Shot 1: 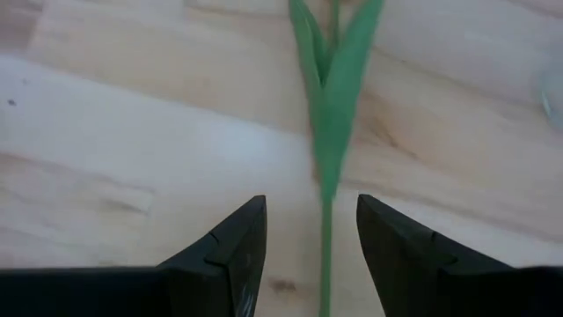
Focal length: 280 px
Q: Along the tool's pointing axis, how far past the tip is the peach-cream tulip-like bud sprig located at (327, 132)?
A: 4.8 cm
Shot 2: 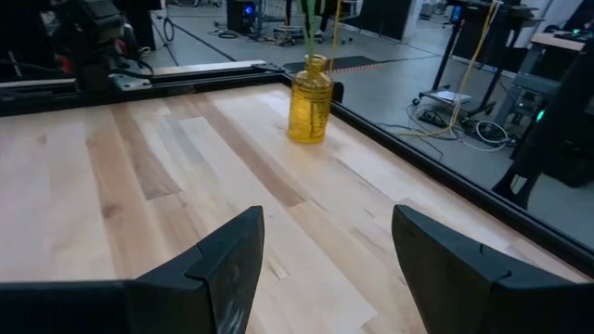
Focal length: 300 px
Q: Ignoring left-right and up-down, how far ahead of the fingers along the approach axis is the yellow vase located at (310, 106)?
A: 36.4 cm
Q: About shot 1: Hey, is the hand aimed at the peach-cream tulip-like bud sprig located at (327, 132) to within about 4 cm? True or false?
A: true
